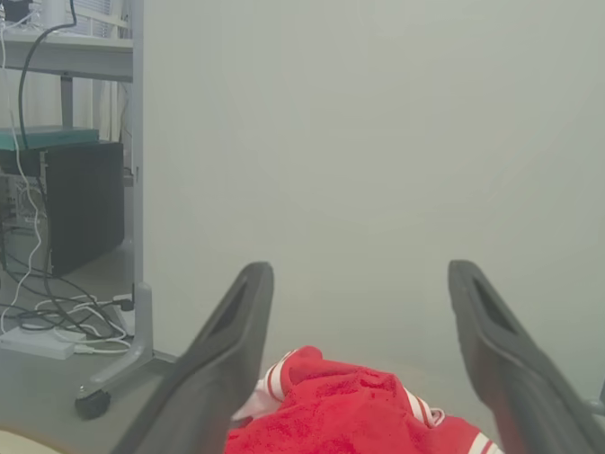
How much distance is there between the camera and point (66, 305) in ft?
4.807

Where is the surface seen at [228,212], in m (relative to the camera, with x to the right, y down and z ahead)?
(-0.148, -0.029, 0.940)

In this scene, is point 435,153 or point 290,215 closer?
point 435,153

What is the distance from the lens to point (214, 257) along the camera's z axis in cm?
98.0

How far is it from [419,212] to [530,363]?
0.717 metres

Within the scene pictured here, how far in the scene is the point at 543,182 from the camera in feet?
2.180

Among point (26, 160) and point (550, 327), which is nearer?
point (550, 327)

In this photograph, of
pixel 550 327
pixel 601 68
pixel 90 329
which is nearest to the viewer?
pixel 601 68

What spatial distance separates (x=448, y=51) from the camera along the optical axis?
0.694m

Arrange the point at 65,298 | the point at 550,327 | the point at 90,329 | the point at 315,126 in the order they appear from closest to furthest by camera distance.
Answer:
1. the point at 550,327
2. the point at 315,126
3. the point at 90,329
4. the point at 65,298

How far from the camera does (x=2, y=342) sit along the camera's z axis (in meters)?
1.248

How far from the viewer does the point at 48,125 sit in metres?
2.029

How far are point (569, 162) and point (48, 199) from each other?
1609 millimetres

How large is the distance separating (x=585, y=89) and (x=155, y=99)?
0.807m

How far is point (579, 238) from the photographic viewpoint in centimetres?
65.4

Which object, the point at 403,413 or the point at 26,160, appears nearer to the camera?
the point at 403,413

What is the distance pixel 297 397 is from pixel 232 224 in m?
0.613

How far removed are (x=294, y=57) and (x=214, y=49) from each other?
0.561 ft

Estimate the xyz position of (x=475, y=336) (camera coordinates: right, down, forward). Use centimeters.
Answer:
(3.3, 2.1, 7.9)

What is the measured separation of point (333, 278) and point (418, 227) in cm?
19.8

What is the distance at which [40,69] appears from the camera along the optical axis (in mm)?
1218

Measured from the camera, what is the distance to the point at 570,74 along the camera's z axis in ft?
2.039

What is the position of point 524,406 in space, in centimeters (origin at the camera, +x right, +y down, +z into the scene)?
(3.4, 2.8, 6.3)
